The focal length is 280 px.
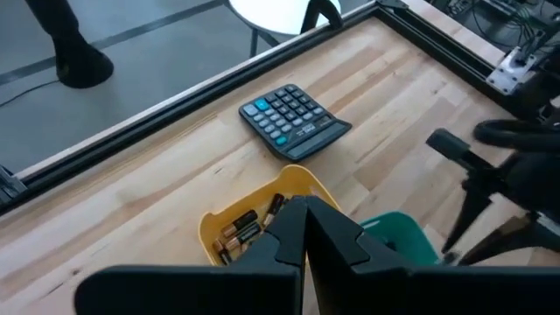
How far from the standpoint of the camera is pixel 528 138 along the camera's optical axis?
23.9 centimetres

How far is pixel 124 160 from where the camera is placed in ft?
1.28

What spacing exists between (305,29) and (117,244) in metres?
0.57

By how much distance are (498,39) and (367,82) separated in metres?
2.21

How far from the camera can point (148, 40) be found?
5.680 feet

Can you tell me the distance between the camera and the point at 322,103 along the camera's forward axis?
50.2 cm

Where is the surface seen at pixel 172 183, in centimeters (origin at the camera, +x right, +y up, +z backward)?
(-14.9, -3.2, -38.6)

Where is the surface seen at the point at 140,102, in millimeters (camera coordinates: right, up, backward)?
(-746, 302, -1485)

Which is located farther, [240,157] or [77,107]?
[77,107]

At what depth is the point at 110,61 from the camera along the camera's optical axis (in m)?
1.56

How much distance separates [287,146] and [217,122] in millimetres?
123

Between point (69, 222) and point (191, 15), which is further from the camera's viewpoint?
point (191, 15)

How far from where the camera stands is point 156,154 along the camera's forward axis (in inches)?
15.88

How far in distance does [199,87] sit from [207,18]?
5.654 feet

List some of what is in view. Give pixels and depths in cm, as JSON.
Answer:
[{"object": "yellow bin", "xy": [229, 220], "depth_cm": 35.8}]

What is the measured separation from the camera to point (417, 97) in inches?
21.63

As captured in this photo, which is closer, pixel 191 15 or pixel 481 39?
pixel 481 39

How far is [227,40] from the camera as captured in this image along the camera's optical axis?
6.030 feet
